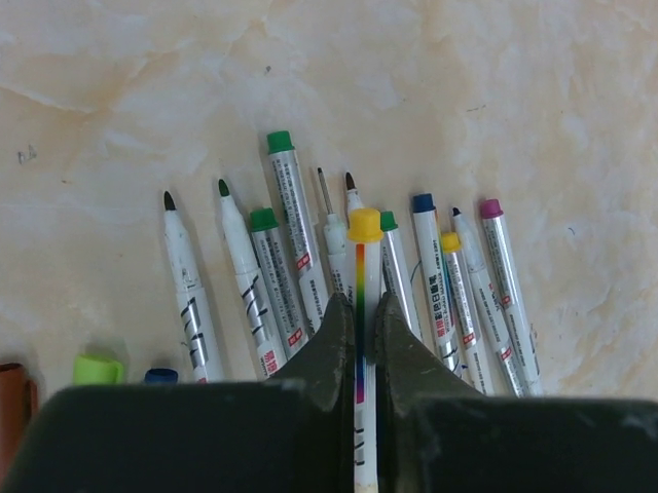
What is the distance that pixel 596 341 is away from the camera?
0.848 feet

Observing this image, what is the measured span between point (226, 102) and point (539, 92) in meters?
0.17

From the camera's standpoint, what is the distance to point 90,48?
0.15 meters

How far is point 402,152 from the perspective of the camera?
0.20 metres

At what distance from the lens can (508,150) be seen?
0.734 ft

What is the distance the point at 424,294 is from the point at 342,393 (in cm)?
14.3

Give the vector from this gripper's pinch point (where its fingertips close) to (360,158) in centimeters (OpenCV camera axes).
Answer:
(0.1, -5.8, 4.4)

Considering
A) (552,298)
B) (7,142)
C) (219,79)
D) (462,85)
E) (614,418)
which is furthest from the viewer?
(552,298)

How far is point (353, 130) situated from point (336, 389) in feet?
0.46

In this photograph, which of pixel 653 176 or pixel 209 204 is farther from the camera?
pixel 653 176

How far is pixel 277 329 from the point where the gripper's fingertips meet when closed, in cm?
4.7

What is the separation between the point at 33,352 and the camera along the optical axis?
0.15 meters

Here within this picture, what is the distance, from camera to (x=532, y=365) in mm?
228

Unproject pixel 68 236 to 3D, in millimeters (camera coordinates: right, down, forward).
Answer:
(-86, -3, 155)

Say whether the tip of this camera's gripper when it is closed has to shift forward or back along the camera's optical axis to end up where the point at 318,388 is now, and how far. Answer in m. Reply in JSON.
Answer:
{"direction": "back", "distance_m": 0.075}

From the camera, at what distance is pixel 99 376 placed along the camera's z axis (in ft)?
0.50

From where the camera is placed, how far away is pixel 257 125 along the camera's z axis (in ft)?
0.58

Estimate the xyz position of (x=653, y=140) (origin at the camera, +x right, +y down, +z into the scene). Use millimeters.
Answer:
(212, -70, 270)

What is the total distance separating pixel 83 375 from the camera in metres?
0.15

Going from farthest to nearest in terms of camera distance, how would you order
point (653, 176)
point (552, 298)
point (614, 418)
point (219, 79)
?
point (653, 176), point (552, 298), point (219, 79), point (614, 418)

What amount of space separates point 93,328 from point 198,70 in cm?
9.9

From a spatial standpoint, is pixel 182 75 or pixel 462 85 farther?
pixel 462 85

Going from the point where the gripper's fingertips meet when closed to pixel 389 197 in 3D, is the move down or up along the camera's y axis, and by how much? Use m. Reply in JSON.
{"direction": "up", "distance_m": 0.041}

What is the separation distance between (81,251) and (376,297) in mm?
102

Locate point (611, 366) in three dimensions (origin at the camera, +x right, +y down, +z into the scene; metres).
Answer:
(0.179, 0.076, 0.266)

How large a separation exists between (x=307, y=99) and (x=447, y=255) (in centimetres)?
9.4

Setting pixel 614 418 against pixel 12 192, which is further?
pixel 12 192
